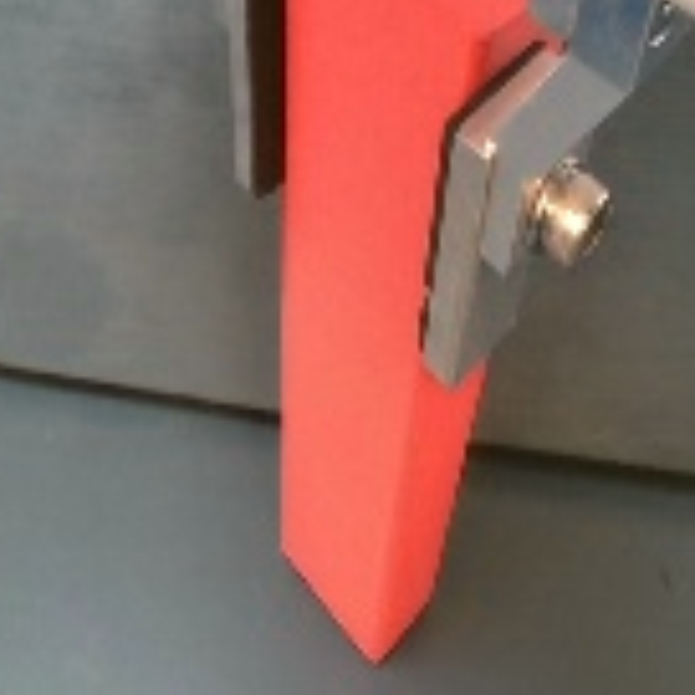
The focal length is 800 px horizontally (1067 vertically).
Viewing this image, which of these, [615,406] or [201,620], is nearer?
[201,620]

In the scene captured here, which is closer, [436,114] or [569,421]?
[436,114]

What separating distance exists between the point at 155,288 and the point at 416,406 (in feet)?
0.421

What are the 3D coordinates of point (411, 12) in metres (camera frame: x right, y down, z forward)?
(0.009, -0.036, 0.116)

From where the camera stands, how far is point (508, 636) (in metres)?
0.231

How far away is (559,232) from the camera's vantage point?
113 mm

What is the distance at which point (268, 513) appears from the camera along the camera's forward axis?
0.249 meters

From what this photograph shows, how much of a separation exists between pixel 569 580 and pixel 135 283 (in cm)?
15.3

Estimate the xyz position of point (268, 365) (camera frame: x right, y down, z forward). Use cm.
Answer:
(-2.6, 0.5, 25.8)

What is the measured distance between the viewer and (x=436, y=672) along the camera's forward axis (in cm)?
22.4

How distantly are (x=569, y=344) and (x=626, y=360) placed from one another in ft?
0.057

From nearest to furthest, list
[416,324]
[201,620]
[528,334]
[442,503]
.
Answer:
[416,324] → [442,503] → [201,620] → [528,334]

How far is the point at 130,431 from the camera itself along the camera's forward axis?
10.35 inches

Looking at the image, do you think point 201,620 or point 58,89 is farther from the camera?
point 58,89

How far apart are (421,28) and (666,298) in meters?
0.157

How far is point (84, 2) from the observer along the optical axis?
9.86 inches

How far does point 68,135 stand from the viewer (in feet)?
0.837

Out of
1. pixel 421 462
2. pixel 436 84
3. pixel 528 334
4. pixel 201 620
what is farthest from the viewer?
pixel 528 334

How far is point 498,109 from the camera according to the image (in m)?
0.112

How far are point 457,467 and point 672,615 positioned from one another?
93 mm

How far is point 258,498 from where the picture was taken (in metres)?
0.252

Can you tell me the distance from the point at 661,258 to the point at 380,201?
0.137 m

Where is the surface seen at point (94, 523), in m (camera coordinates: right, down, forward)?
(-0.079, 0.041, 0.245)
